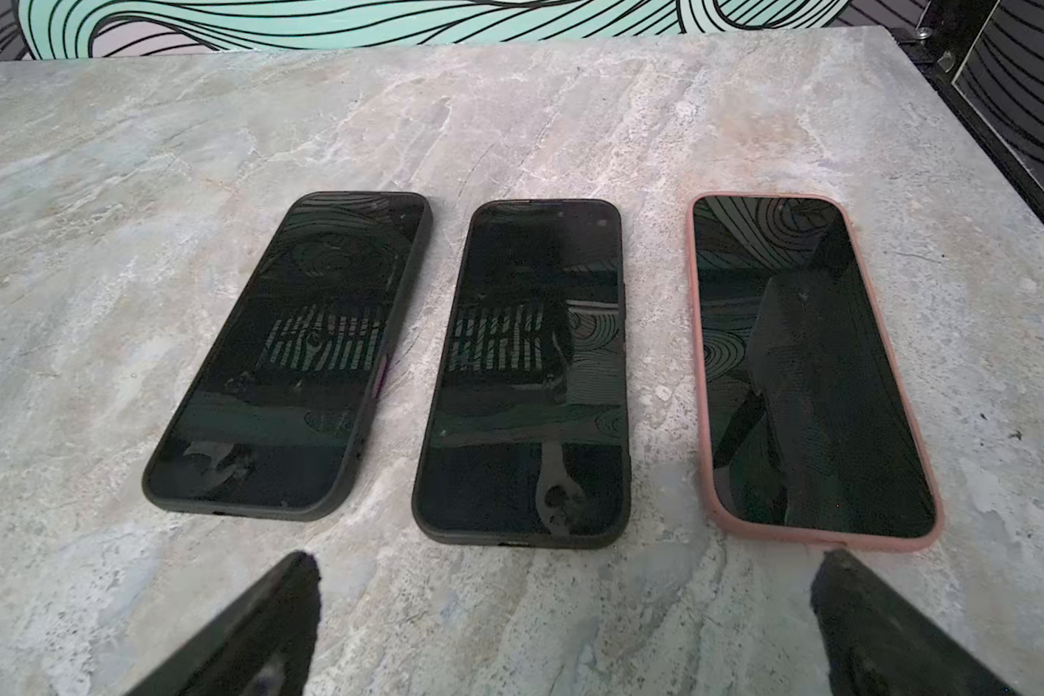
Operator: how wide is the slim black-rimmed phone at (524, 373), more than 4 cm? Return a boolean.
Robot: True
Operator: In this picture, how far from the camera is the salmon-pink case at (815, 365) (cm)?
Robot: Maybe 19.2 cm.
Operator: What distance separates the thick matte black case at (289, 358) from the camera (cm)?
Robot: The depth is 20.5 cm.
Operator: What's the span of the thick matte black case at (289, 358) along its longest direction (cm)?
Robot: It comes to about 15.3 cm.
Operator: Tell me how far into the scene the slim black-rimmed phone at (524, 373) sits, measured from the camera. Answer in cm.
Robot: Approximately 19.8 cm.
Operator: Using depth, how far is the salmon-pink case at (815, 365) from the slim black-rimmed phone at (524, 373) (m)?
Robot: Approximately 0.112 m.
